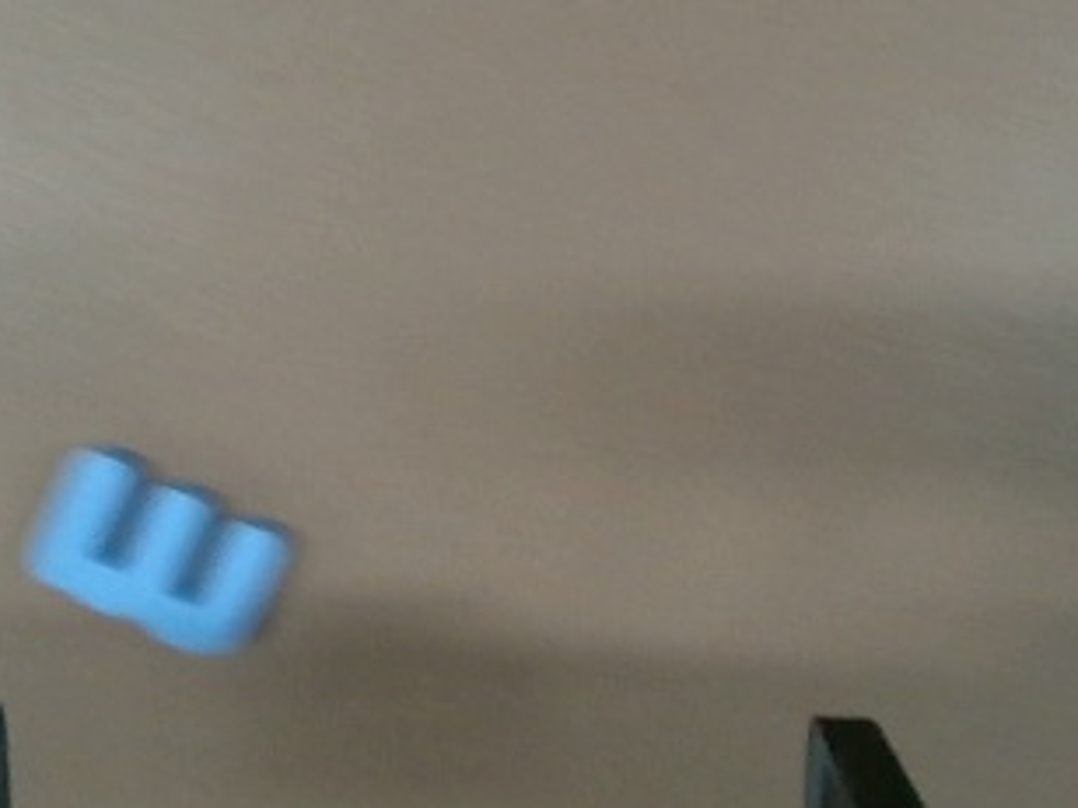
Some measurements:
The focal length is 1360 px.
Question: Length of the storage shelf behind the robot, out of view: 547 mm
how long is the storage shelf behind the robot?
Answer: The storage shelf is 547 mm long.

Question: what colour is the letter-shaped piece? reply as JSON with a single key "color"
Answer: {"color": "blue"}

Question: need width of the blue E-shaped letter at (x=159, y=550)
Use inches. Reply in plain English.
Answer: The blue E-shaped letter at (x=159, y=550) measures 1 inch across.

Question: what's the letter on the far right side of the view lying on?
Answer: It's on the left, on a plain brownish surface.

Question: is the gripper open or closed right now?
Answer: The gripper is open, with its fingertips well apart.

